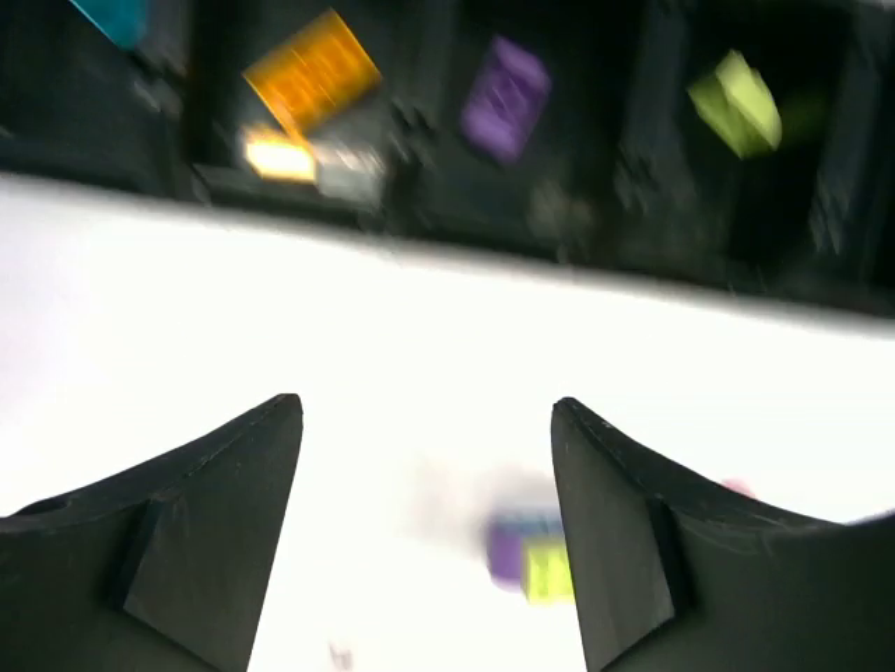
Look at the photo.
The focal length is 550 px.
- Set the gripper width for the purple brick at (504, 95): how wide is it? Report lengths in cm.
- Approx. 4.6 centimetres
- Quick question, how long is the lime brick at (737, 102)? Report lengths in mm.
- Approx. 67 millimetres
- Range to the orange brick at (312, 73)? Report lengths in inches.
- Approx. 12.6 inches
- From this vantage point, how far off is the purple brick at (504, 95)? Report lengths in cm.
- Approx. 32.6 centimetres
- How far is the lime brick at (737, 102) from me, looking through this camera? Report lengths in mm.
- Approx. 340 millimetres
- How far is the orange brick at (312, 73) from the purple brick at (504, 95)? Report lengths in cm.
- Approx. 11.4 centimetres
